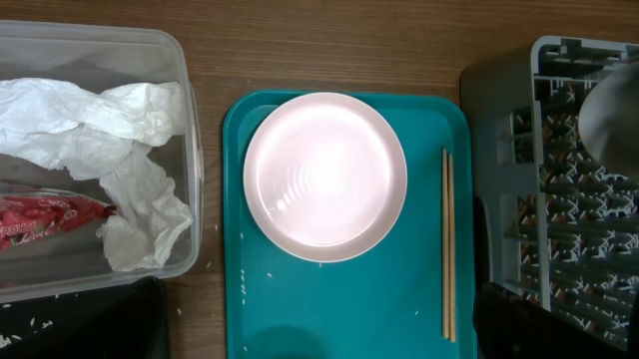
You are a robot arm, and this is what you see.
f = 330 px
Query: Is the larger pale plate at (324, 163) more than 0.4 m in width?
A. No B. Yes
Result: A
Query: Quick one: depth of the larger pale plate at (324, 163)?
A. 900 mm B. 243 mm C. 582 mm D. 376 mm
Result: D
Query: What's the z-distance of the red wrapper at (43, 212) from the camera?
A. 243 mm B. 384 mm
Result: A
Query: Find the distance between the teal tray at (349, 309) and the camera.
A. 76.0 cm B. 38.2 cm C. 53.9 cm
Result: B
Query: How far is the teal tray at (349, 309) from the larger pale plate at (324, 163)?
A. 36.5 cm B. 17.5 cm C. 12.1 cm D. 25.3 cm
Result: B
